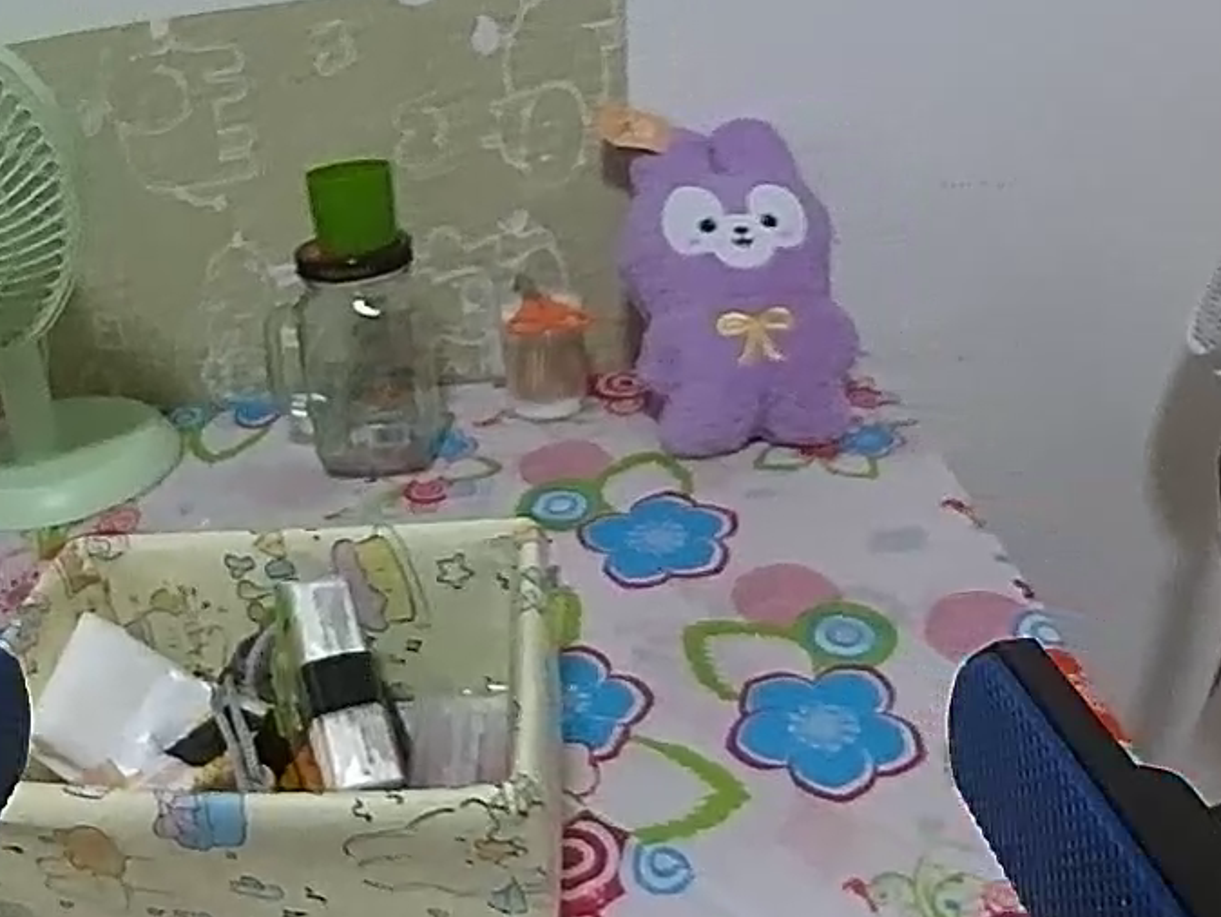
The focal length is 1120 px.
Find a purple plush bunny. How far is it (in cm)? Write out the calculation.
Position in the image: (721, 252)
Edges: (644, 314), (829, 270)
Size in pixels = √((829 − 644)² + (314 − 270)²) = 190 px
Actual size ≈ 11.9 cm
Distance from the camera = focal length × actual size ÷ size in pixels = 1120 × 11.9 ÷ 190 = 70.1 cm
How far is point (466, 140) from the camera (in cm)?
75.6
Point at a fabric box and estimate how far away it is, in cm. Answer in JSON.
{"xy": [388, 890], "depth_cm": 29.6}
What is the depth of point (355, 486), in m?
0.673
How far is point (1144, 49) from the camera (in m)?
0.715
